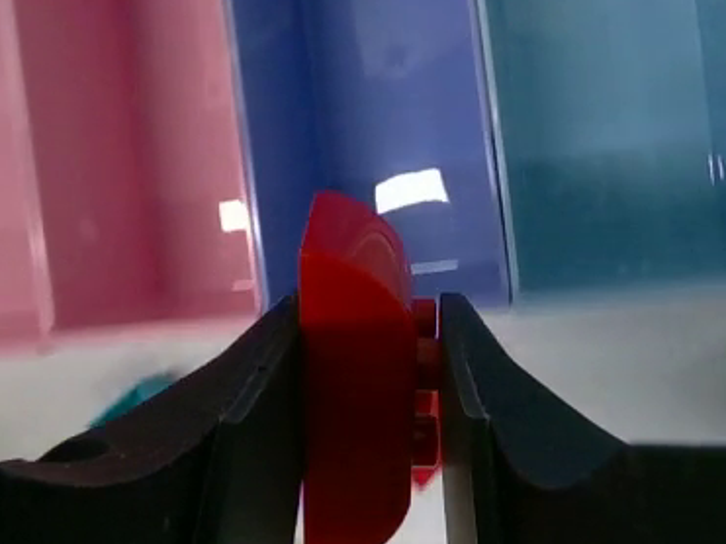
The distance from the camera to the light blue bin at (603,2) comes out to 26.2cm.
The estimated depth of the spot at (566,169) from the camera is 27.2cm.
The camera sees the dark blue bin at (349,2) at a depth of 28.2cm.
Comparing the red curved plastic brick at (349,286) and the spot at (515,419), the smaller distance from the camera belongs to the spot at (515,419).
